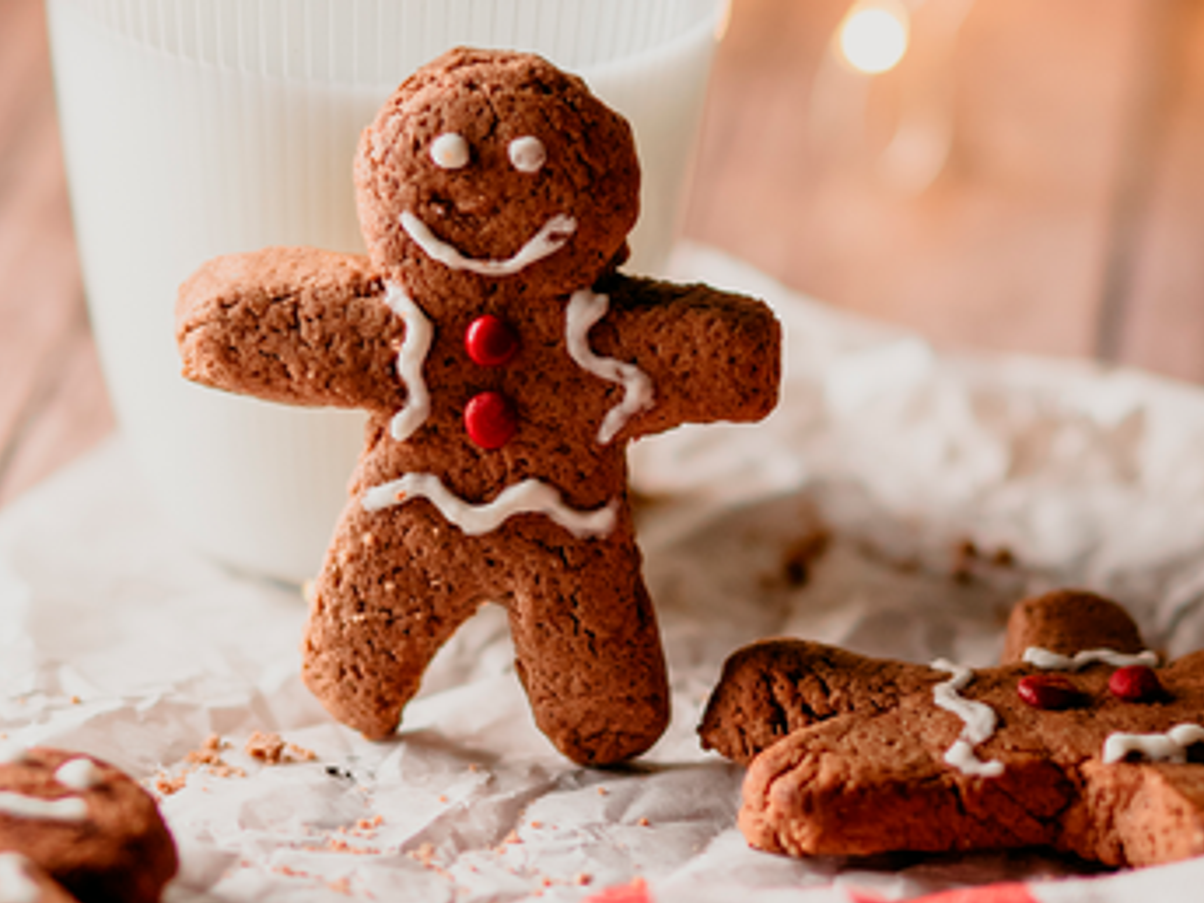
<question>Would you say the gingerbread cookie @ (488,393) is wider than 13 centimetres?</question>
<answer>nope</answer>
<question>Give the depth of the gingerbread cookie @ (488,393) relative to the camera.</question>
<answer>35.5 centimetres</answer>
